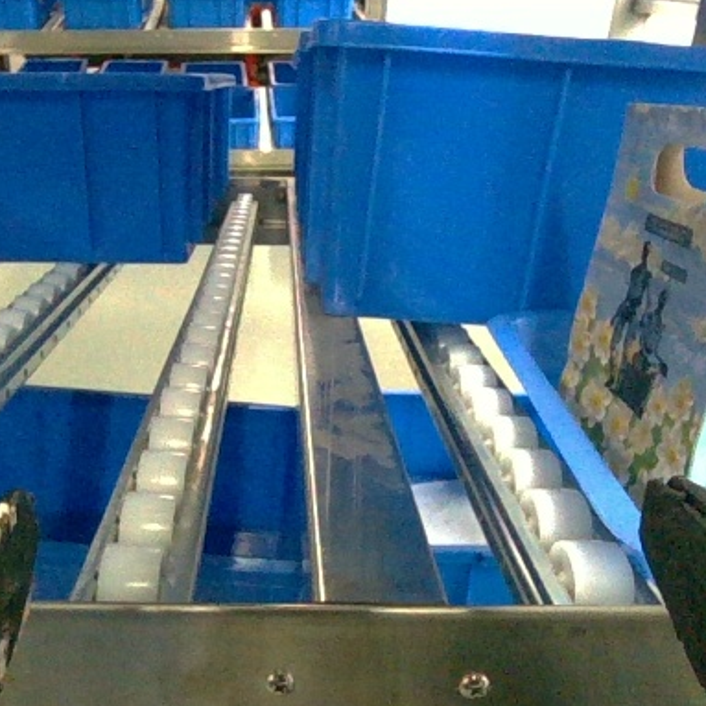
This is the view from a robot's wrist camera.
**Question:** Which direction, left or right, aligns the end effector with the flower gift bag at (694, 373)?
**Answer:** My answer: right.

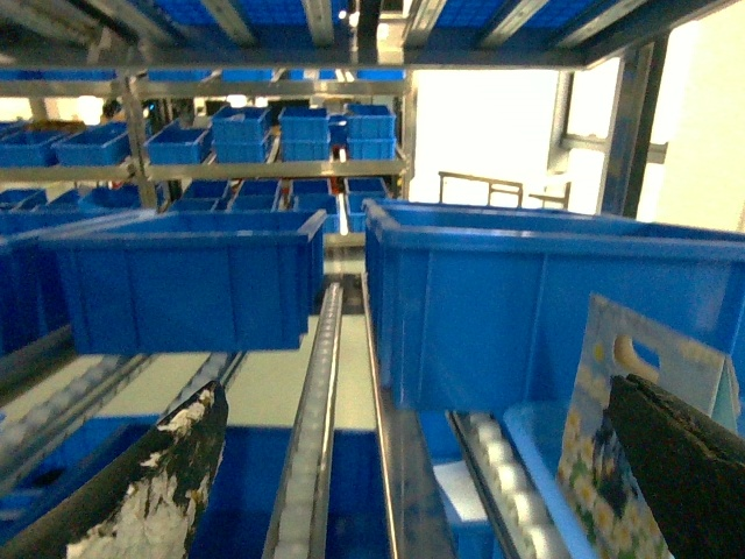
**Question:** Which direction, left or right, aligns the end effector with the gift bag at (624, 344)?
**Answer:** My answer: right.

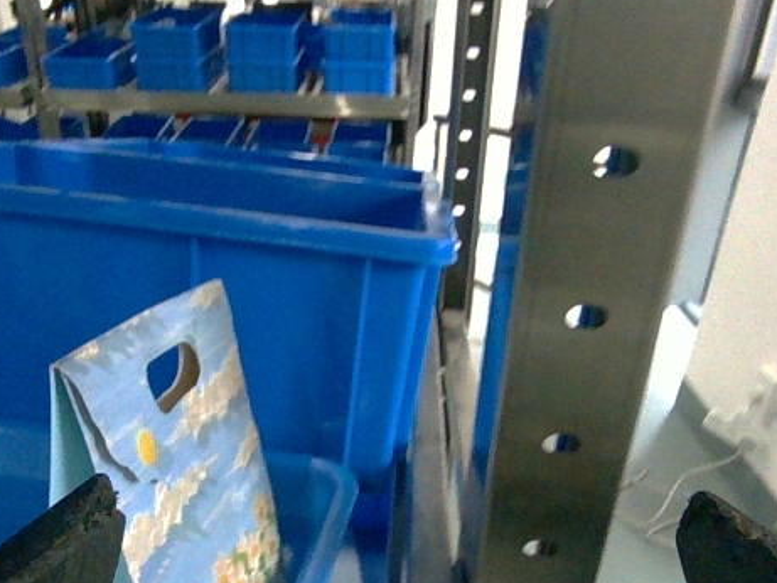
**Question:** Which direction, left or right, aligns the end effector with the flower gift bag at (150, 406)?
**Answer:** My answer: left.

